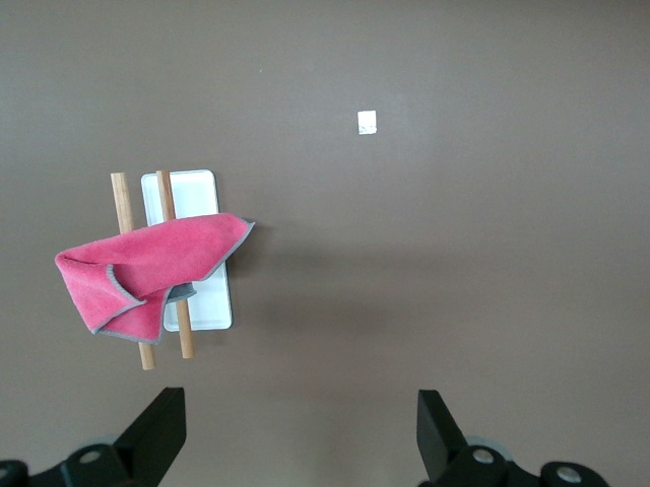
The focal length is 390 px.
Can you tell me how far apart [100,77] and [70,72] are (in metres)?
0.042

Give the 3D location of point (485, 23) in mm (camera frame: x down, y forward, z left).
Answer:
(-296, 514, -208)

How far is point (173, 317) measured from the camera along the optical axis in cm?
60.3

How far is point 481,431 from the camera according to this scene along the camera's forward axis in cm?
62.6

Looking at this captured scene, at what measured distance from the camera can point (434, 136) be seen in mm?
544

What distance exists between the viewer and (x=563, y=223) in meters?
0.559

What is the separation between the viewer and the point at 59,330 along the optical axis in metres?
0.622

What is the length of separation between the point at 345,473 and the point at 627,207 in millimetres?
593

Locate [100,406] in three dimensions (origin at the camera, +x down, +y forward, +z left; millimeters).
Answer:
(262, 645, 377)

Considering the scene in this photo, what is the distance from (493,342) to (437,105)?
0.360 meters

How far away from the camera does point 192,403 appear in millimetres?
637

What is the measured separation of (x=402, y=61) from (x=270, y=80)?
18.1 centimetres

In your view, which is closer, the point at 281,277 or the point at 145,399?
the point at 281,277

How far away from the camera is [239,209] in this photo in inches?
22.60

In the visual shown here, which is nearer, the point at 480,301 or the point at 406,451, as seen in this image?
the point at 480,301

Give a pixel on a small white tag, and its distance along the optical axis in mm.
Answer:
(366, 122), 544 mm

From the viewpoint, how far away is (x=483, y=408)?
0.618 m

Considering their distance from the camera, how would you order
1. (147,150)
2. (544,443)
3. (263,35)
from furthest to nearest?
(544,443), (147,150), (263,35)
